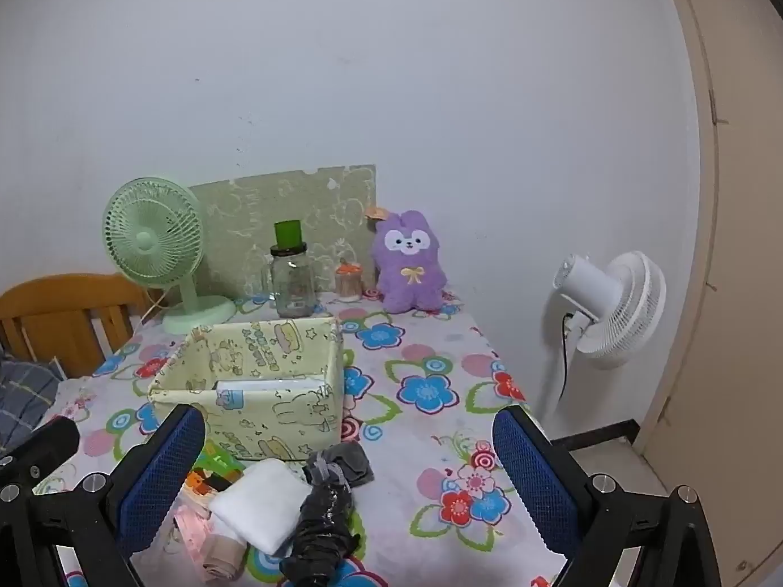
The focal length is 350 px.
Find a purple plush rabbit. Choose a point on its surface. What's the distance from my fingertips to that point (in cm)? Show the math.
Where the fingertips would meet: pixel (350, 404), depth ≈ 12.9 cm
Purple plush rabbit: pixel (405, 246), depth ≈ 67.5 cm
Ahead = object depth − fingertip depth = 67.5 − 12.9 = 54.6 cm
Right of the fingertips ≈ 11.3 cm
Down from the fingertips ≈ -15.9 cm
Distance = √(ahead² + right² + down²) = √(54.6² + 11.3² + (-15.9)²) = 58.0 cm
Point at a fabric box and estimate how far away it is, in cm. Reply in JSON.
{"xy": [286, 420], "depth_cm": 31.4}
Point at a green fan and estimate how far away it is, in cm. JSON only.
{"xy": [150, 221], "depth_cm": 52.6}
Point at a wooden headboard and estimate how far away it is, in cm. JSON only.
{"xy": [53, 307], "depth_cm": 81.0}
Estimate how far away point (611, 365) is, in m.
0.601
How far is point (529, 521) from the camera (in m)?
0.239
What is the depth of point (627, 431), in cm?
103.6
